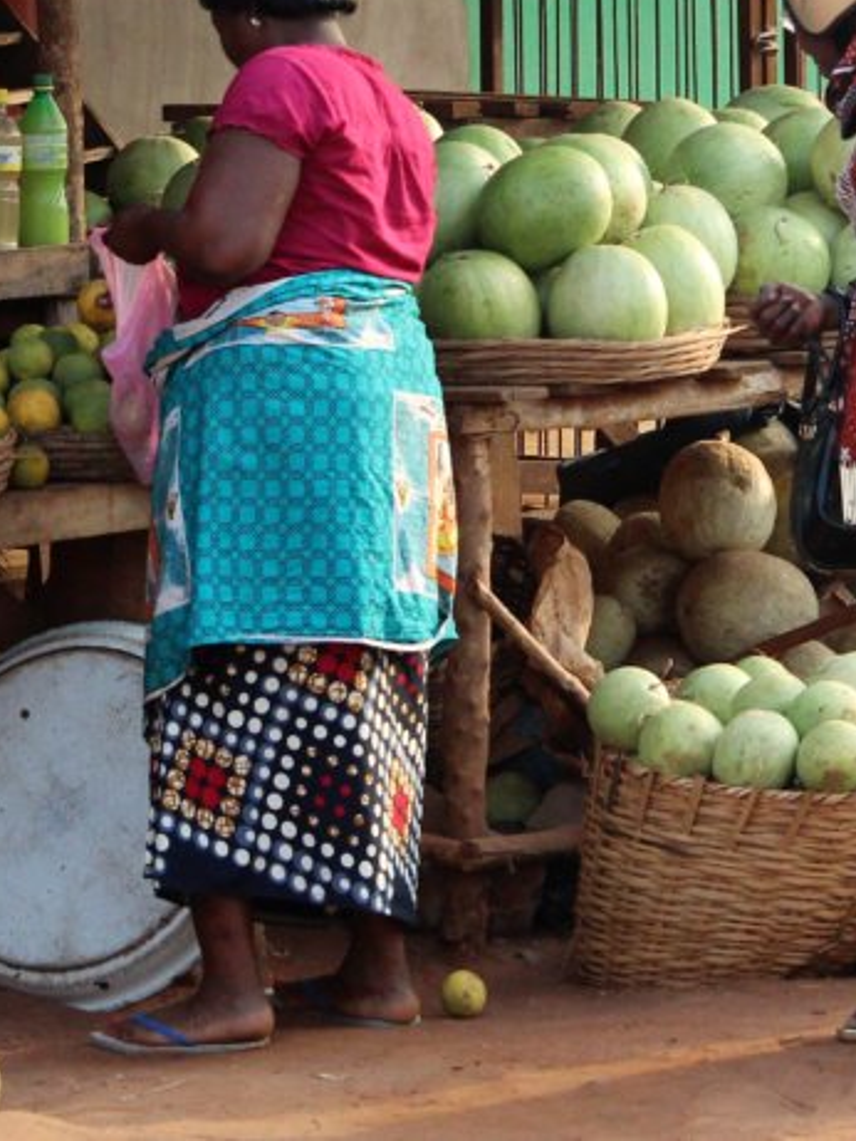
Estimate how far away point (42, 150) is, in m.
11.81
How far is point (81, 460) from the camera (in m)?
11.34
